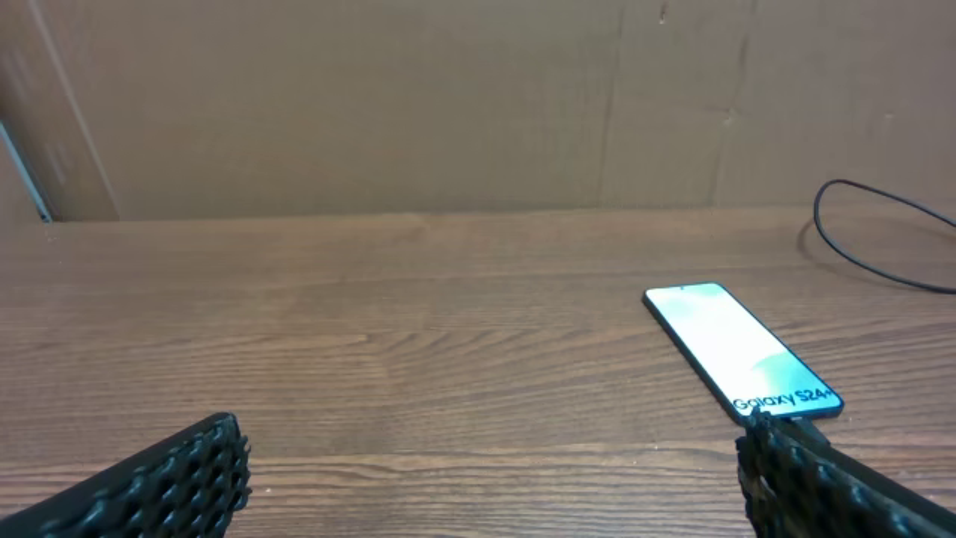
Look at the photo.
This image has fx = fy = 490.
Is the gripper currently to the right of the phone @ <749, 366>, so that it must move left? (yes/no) No.
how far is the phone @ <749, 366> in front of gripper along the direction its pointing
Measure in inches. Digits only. 8.3
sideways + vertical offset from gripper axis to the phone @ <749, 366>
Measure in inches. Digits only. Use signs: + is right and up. [7.7, -5.6]
